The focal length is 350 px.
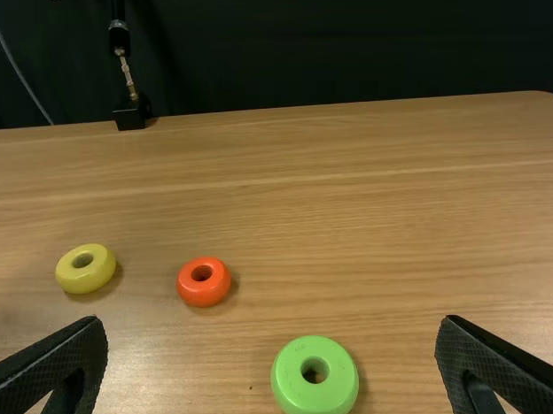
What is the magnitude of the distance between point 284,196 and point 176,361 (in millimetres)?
209

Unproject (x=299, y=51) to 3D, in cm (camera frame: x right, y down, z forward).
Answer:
(4.3, -28.7, 63.4)

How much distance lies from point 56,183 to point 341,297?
39.7cm

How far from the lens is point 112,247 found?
0.338 metres

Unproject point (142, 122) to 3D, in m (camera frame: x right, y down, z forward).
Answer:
(-0.222, -0.140, 0.564)

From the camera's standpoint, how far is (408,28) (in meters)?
0.605

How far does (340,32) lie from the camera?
2.012ft

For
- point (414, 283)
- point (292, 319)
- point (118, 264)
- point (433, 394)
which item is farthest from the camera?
point (118, 264)

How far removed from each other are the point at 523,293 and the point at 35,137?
698 millimetres

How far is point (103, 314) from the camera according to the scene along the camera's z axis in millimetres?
273

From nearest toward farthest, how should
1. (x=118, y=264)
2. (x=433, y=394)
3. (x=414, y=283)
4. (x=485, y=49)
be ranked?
1. (x=433, y=394)
2. (x=414, y=283)
3. (x=118, y=264)
4. (x=485, y=49)

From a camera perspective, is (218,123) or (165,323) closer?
(165,323)

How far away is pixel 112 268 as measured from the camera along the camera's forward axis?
0.300 metres

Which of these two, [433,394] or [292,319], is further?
[292,319]

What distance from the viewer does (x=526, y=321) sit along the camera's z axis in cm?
24.9

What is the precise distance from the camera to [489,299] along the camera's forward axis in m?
0.266

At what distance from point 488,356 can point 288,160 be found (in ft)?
1.290

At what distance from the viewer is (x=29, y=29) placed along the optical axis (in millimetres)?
630

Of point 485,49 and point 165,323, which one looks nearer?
point 165,323

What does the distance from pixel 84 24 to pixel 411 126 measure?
60.4 centimetres

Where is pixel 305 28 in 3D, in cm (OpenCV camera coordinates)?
(5.1, -31.9, 61.3)

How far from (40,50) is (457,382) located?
0.832 meters

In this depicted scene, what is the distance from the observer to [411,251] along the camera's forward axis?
0.311 m
